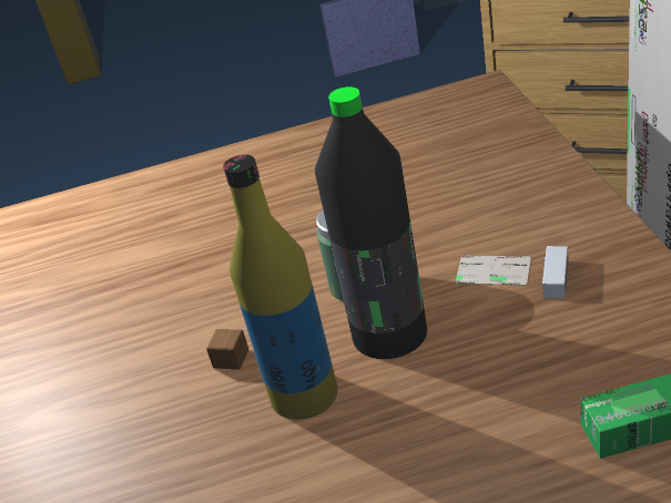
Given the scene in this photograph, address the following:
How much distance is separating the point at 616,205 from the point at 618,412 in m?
0.397

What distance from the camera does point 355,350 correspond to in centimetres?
107.8

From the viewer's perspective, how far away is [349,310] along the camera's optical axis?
1.040 meters

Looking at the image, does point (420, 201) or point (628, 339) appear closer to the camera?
point (628, 339)

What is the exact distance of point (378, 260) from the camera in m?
0.974

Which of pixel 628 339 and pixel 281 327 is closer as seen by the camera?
pixel 281 327

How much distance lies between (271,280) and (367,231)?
11.9 centimetres

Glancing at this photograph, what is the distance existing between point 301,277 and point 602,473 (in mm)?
341

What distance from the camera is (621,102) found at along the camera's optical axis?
1988 millimetres

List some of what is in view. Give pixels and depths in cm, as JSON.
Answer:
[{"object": "block", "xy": [555, 271], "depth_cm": 109.0}, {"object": "cube", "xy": [227, 349], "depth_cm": 106.9}, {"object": "bottle", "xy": [370, 232], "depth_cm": 95.2}]

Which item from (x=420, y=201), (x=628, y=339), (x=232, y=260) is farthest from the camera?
(x=420, y=201)

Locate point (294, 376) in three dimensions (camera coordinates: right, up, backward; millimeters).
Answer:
(-42, -129, -968)

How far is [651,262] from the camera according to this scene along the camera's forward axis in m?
1.110

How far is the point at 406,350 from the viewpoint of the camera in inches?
41.52

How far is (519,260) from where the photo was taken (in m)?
1.153

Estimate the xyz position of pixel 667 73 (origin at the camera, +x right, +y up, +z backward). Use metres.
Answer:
(0.528, 0.283, -1.504)

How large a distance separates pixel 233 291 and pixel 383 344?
251 mm

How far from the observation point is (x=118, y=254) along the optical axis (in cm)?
132.3
